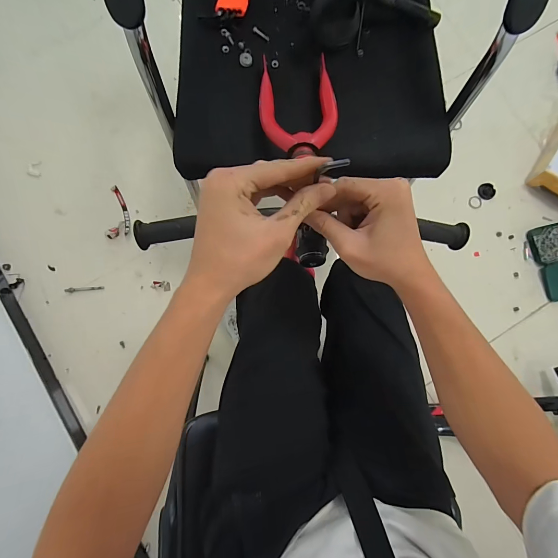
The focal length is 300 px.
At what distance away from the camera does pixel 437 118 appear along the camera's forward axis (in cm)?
51.8

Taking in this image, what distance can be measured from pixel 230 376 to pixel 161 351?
0.744 ft

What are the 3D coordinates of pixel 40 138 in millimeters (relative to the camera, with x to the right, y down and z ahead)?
(-722, -425, 903)

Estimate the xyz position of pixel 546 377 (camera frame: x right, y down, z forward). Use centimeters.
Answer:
(82.2, 30.4, 91.8)

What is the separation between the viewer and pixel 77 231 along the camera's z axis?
928 mm

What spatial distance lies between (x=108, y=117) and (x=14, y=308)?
645mm

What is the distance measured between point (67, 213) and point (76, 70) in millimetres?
434

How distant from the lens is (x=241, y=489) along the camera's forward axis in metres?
0.353

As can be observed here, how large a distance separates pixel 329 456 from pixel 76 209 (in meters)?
0.994

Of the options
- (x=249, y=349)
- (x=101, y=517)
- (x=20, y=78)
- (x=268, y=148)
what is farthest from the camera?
(x=20, y=78)

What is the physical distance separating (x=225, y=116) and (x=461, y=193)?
83.8cm

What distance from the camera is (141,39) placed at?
391mm

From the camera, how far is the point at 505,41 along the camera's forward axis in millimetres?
404

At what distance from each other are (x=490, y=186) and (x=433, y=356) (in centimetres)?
96.3

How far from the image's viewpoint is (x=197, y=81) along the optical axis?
51.9cm

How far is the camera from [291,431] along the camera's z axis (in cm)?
39.1

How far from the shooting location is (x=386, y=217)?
24.2cm

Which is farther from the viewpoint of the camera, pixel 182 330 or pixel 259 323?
pixel 259 323

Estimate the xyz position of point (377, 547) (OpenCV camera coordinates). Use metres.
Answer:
(0.099, 0.270, 0.301)

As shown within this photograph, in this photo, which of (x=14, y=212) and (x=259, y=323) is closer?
(x=259, y=323)

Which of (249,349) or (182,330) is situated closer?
(182,330)

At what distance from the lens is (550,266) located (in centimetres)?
93.8

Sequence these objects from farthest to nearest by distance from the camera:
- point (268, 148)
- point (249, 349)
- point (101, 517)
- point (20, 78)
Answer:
point (20, 78) > point (268, 148) > point (249, 349) > point (101, 517)
